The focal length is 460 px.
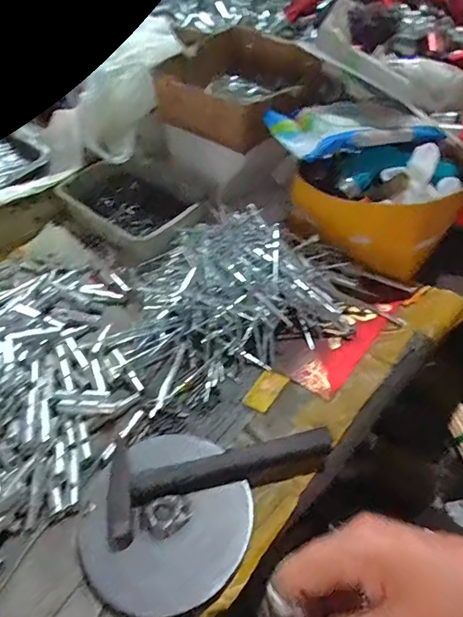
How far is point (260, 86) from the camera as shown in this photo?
654mm

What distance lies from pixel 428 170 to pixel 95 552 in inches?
18.35

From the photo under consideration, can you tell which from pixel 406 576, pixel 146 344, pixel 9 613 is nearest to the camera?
pixel 406 576

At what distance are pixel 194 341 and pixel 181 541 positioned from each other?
0.184 m

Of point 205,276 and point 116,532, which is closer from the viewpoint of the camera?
point 116,532

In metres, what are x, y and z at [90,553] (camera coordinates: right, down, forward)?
(-0.100, 0.174, 0.327)

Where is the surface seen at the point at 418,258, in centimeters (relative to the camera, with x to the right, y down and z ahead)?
(18.7, -5.0, 46.1)

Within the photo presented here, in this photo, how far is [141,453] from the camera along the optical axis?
37.6cm

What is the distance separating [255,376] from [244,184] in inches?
10.95

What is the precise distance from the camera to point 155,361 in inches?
17.58

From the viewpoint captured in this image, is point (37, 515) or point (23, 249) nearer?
point (37, 515)

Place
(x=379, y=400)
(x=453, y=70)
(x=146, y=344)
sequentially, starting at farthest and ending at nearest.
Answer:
(x=453, y=70) → (x=146, y=344) → (x=379, y=400)

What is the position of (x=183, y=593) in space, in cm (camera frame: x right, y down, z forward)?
(-3.2, 19.0, 30.8)

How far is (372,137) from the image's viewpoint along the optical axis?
0.461m

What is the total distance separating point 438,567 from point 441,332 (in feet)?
0.862

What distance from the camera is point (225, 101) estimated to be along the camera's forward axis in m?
0.513

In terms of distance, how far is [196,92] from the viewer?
52.6 centimetres

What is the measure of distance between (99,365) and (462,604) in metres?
0.333

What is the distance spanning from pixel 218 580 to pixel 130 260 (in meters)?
0.346

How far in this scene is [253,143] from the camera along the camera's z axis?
529mm

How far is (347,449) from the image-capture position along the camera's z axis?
37.8 centimetres

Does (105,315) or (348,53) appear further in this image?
(348,53)

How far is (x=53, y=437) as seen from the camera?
1.256 feet
